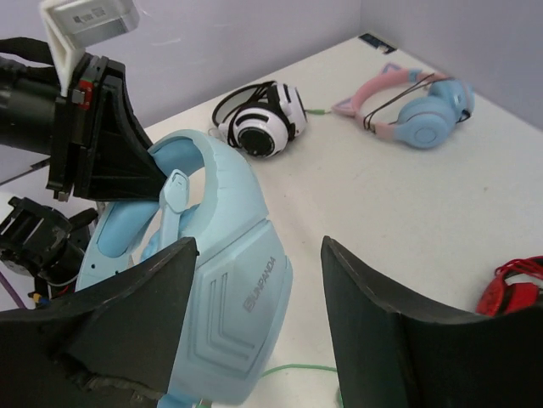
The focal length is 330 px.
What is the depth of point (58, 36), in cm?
19.3
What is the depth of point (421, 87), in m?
0.631
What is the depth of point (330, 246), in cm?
13.8
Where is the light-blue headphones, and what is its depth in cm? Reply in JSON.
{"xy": [427, 121], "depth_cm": 51.8}
